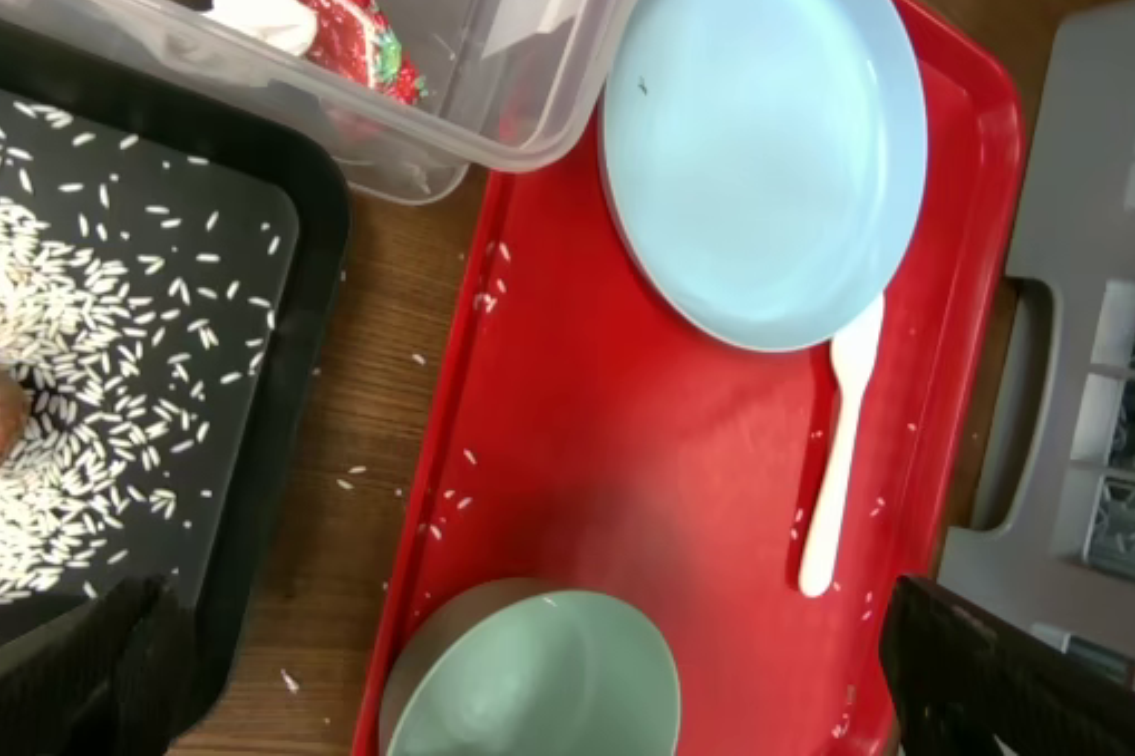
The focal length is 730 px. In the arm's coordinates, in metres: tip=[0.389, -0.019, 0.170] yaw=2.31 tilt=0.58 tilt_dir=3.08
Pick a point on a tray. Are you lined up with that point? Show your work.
Tray: pixel (627, 440)
Going straight down, the gripper lands at: (316, 418)
Error right in the picture ≈ 0.130 m
Error up in the picture ≈ -0.016 m
Picture right, in the arm's axes = (cos(yaw), sin(yaw)) = (cos(2.31), sin(2.31)) = (-0.674, 0.739)
Picture up, in the arm's axes = (-sin(yaw), cos(yaw)) = (-0.739, -0.674)
Move = error right × picture right + error up × picture up = 0.130 × (-0.674, 0.739) + (-0.016) × (-0.739, -0.674) = (-0.076, 0.107) m
New position = tip + move = (0.389, -0.019) + (-0.076, 0.107) = (0.313, 0.088) m
Distance to move = √((-0.076)² + 0.107²) = 0.131 m
Lined up (within 0.02 m)? 0.131 ≥ 0.02, so no
